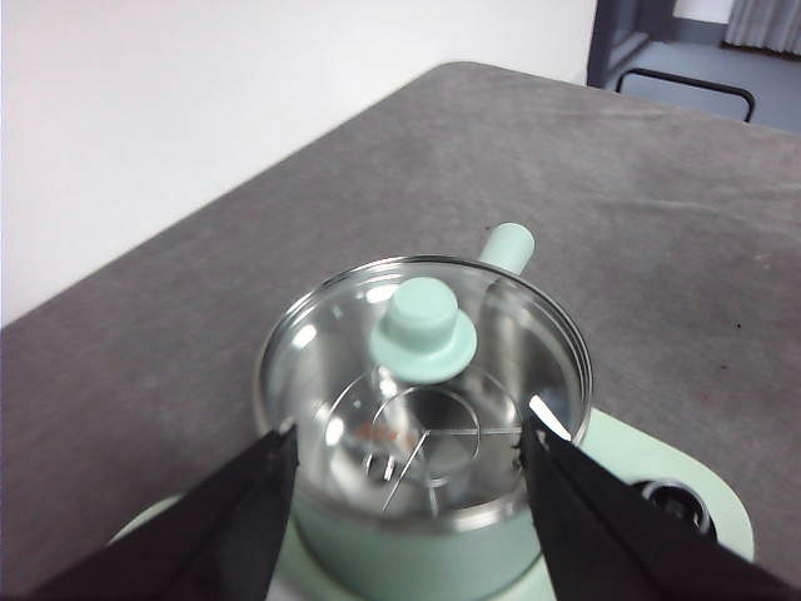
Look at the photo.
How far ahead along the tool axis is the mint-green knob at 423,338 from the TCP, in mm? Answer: 121
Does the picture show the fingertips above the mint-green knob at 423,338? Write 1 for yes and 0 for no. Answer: 0
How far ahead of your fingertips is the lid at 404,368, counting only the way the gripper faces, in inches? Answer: 4.7
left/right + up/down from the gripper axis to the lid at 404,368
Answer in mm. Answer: 3 left; 45 down
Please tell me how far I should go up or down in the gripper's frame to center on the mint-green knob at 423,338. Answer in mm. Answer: 31 down
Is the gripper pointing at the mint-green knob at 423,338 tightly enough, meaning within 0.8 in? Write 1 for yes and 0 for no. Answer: 0
